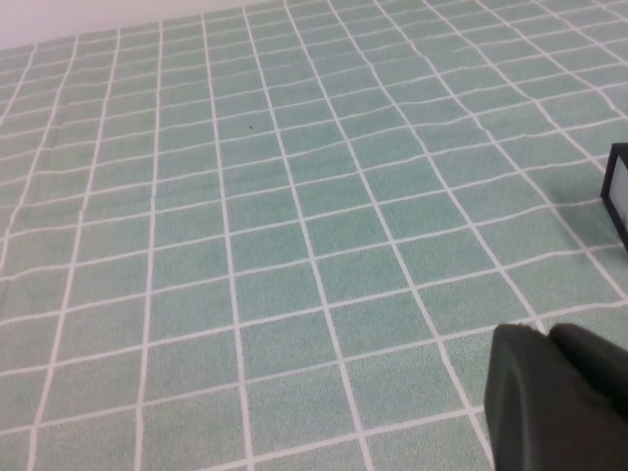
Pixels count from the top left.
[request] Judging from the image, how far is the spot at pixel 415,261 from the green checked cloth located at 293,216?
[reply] The spot at pixel 415,261 and the green checked cloth located at 293,216 sit about 8.8 cm from each other.
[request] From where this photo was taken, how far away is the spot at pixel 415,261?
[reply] The scene depth at the spot at pixel 415,261 is 32.9 cm.
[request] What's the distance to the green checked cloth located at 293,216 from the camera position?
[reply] The z-distance from the camera to the green checked cloth located at 293,216 is 37.7 cm.
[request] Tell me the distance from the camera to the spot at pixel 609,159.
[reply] The spot at pixel 609,159 has a depth from the camera of 33.1 cm.
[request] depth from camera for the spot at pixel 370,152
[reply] The camera sees the spot at pixel 370,152 at a depth of 42.3 cm.
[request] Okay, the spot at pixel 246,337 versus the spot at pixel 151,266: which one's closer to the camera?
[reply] Of the spot at pixel 151,266 and the spot at pixel 246,337, the one nearer the lens is the spot at pixel 246,337.
